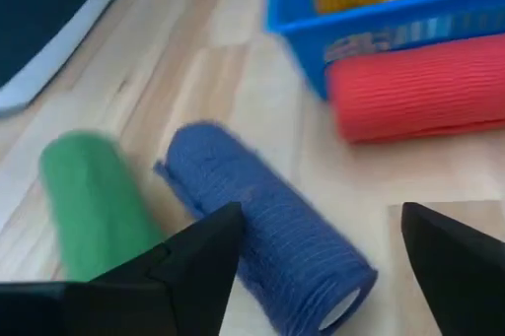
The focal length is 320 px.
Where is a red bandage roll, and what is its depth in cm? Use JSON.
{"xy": [486, 83], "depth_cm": 12.9}
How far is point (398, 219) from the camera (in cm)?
14.0
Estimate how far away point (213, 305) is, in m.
0.080
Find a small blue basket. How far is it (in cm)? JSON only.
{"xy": [488, 7], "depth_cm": 12.8}
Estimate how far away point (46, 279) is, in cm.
16.1
